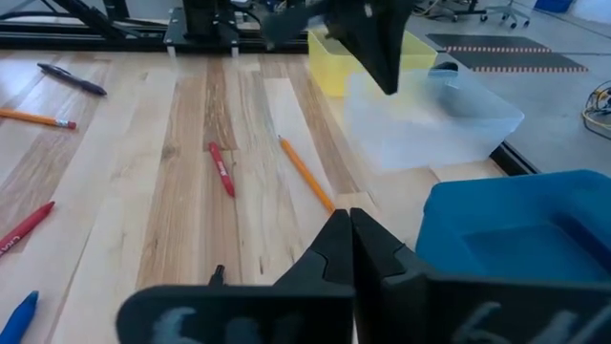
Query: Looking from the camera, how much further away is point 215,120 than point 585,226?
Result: 4.2 inches
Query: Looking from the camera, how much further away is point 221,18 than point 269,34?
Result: 14.0 inches
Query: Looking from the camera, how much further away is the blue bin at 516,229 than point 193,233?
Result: 1.6 inches
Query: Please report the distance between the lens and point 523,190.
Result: 11.1 inches
